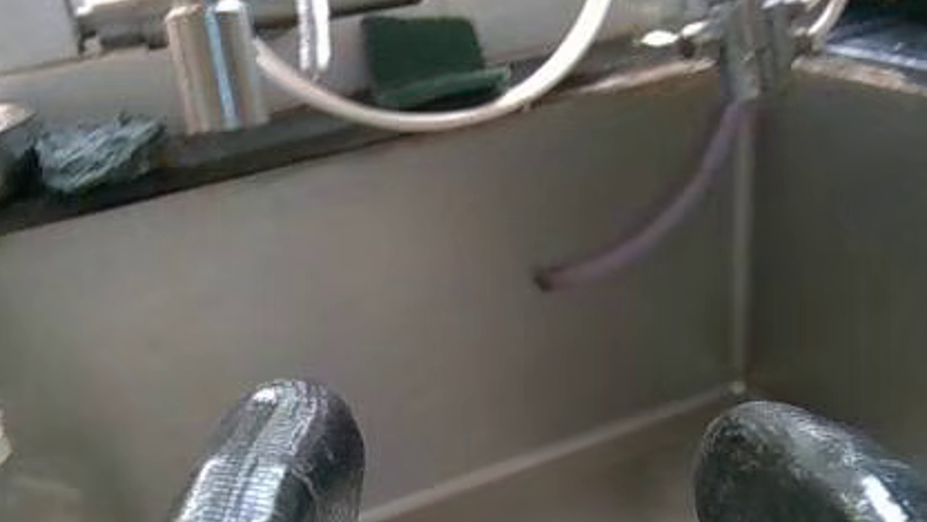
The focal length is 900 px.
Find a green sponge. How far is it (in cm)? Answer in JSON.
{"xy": [422, 59], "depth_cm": 47.2}
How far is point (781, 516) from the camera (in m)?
0.084
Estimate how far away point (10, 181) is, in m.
0.396
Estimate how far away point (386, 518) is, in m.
0.553
